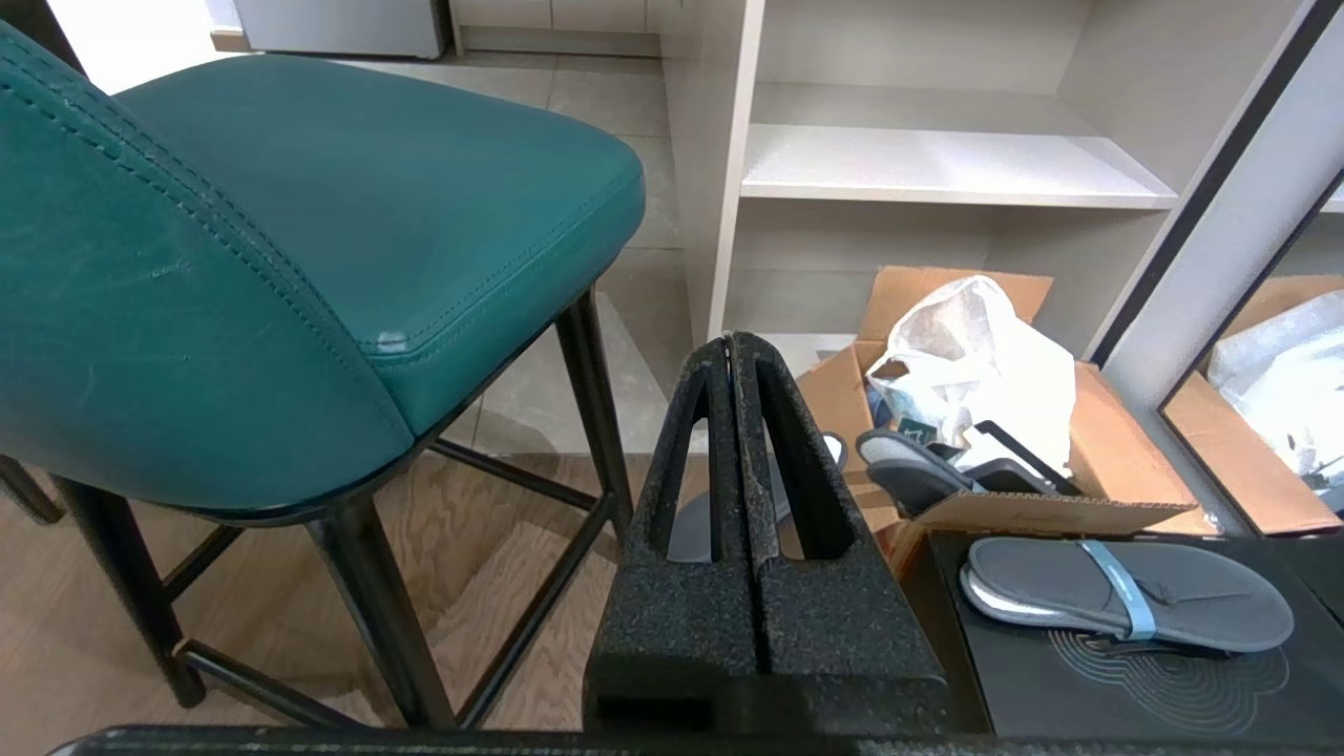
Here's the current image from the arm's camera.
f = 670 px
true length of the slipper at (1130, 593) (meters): 0.292
